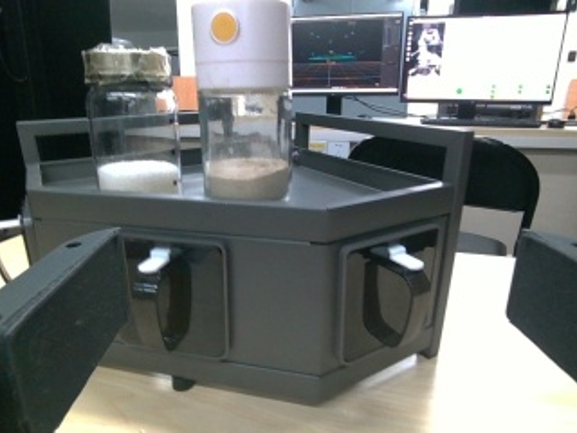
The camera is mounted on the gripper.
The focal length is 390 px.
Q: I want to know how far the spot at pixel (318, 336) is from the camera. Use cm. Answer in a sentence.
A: The range from the camera to the spot at pixel (318, 336) is 20.7 centimetres.
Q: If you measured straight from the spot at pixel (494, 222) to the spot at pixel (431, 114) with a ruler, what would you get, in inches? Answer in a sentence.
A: The direct distance between the spot at pixel (494, 222) and the spot at pixel (431, 114) works out to 33.8 inches.
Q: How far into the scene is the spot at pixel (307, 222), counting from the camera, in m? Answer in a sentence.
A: The distance between the lens and the spot at pixel (307, 222) is 0.193 metres.
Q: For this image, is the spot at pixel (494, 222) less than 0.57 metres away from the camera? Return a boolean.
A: false
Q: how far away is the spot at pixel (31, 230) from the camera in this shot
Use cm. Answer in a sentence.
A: The distance from the camera to the spot at pixel (31, 230) is 24.4 centimetres.
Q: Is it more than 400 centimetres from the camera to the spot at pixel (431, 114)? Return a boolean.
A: false
